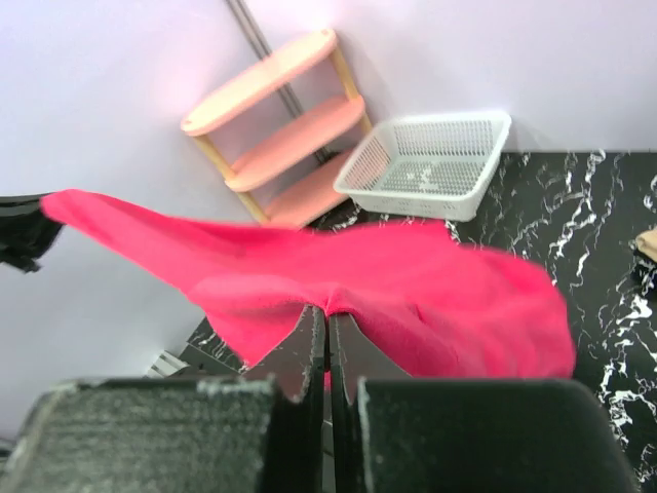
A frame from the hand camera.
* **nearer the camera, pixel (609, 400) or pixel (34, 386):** Pixel (609, 400).
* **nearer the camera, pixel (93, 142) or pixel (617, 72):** Pixel (617, 72).
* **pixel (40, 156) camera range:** 731 millimetres.
